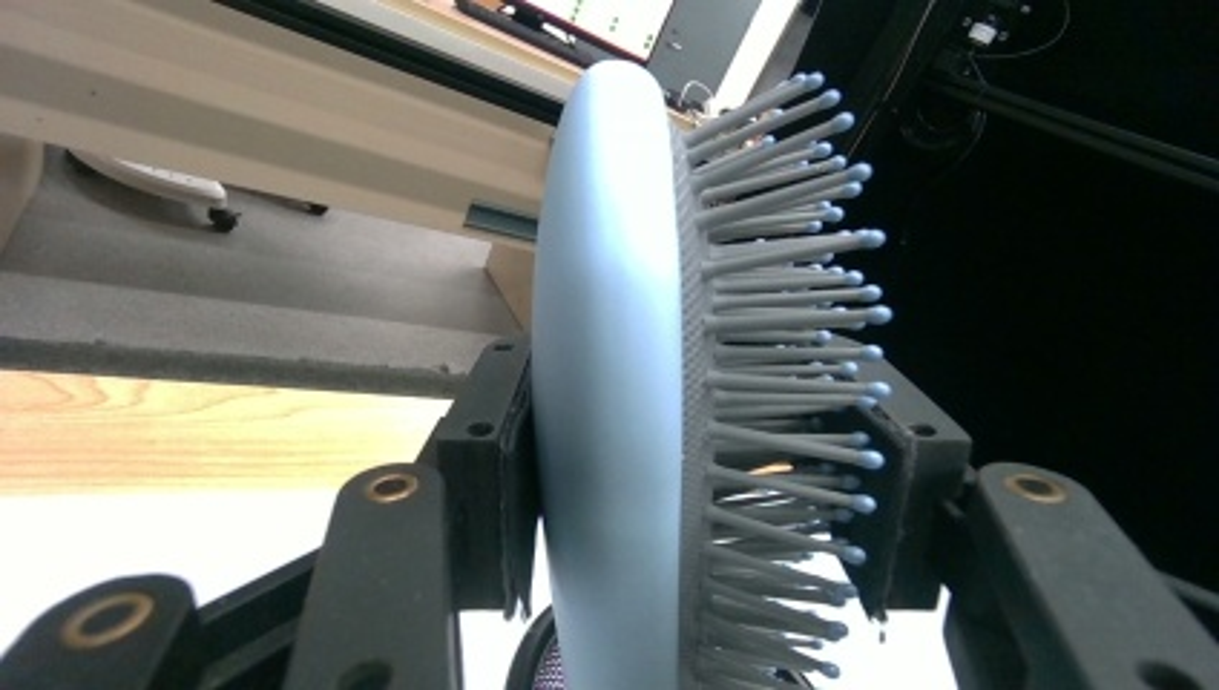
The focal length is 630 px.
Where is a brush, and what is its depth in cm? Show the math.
Pixel: (728, 504)
Edges: (533, 376), (852, 376)
Apparent span = 852 − 533 = 319 px
Real span ≈ 4.7 cm
Depth = focal length × real span ÷ apparent span = 630 × 4.7 ÷ 319 = 9.3 cm
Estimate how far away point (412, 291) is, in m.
1.780
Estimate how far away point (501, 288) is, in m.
1.997
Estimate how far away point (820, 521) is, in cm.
8.7
